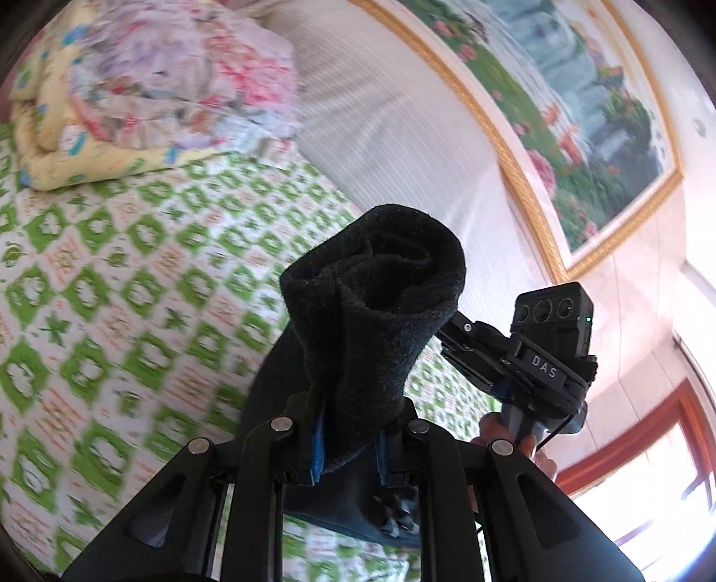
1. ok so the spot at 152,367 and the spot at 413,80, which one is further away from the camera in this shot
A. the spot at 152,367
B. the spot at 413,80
B. the spot at 413,80
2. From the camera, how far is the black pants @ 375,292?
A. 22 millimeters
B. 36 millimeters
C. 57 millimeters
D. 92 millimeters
D. 92 millimeters
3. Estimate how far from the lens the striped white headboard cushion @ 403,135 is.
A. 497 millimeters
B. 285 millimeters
A. 497 millimeters
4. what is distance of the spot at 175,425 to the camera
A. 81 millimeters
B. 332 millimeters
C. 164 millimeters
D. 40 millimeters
C. 164 millimeters
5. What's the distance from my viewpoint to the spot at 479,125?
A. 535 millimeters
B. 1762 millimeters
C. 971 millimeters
A. 535 millimeters
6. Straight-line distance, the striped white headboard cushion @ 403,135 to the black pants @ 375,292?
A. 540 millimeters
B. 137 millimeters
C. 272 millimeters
A. 540 millimeters
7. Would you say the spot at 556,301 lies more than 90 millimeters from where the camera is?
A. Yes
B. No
A. Yes
